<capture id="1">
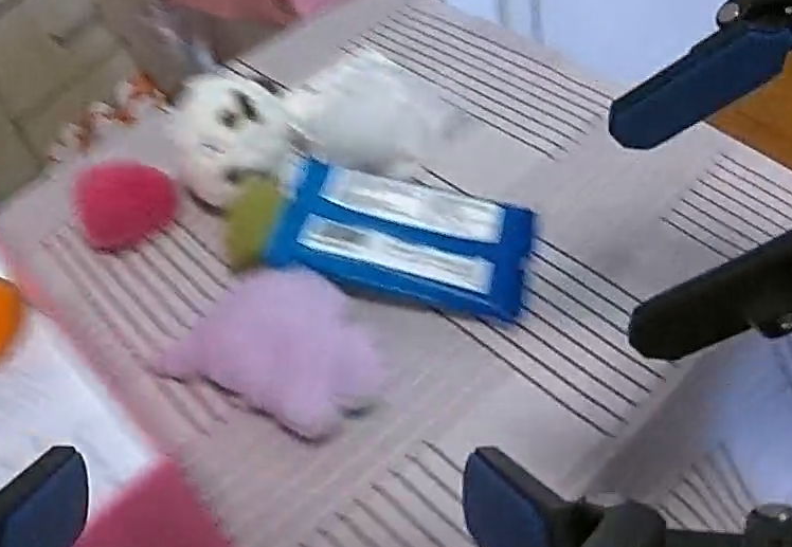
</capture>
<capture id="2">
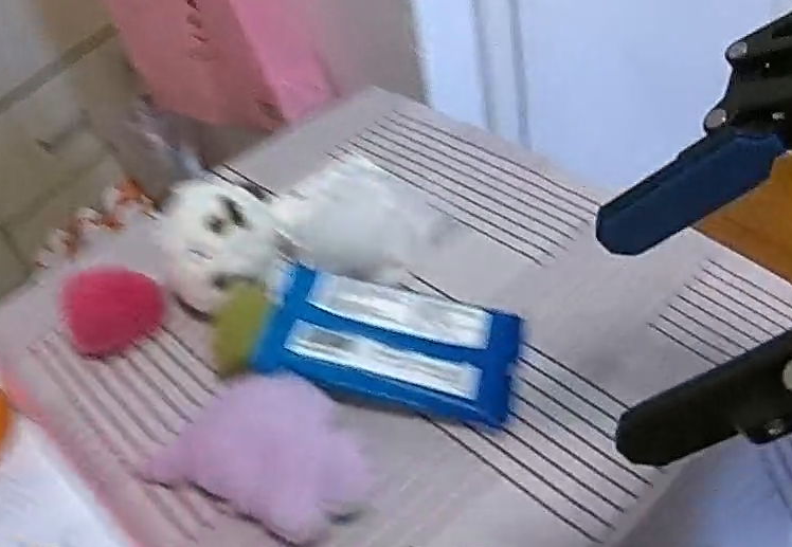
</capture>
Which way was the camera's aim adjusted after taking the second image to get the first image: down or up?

Down

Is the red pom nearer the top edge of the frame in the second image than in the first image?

No

